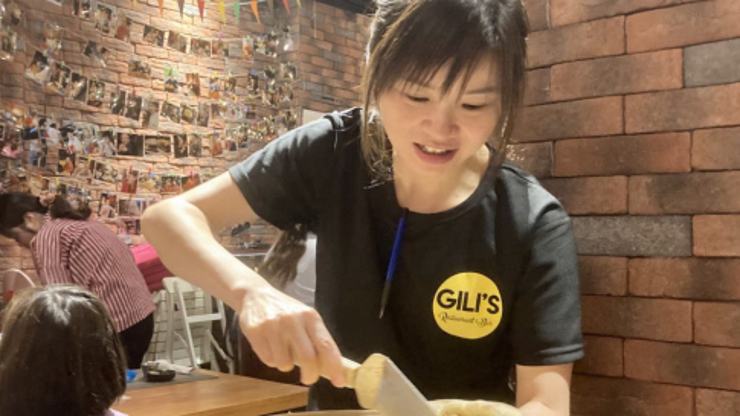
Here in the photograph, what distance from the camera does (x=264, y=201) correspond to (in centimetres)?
112

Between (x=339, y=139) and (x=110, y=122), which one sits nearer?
(x=339, y=139)

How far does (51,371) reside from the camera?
153 cm

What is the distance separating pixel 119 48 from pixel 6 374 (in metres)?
3.95

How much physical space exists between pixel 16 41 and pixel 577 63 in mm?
4002

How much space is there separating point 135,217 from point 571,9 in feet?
14.3

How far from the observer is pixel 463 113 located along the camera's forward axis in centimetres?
96

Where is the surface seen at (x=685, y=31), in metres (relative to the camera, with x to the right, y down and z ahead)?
(0.48, -0.27, 1.17)

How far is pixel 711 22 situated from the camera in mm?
1145

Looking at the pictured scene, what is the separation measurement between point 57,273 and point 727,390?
3.37 m

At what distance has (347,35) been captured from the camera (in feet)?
21.7

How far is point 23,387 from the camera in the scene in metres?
1.49

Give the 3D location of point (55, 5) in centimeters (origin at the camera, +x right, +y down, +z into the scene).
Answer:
(-194, -125, 469)

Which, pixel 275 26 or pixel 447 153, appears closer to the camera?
pixel 447 153

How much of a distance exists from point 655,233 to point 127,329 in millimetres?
3277

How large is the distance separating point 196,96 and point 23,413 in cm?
439

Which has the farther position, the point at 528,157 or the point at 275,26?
the point at 275,26

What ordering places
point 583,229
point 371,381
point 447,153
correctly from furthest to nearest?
point 583,229
point 447,153
point 371,381

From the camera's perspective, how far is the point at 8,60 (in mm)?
4353

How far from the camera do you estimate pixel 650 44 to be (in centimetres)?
120

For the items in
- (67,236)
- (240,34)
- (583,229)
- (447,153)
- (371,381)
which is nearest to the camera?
(371,381)

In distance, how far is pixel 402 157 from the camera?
1.06 meters

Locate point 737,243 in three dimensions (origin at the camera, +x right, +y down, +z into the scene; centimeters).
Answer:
(53, 5, 111)
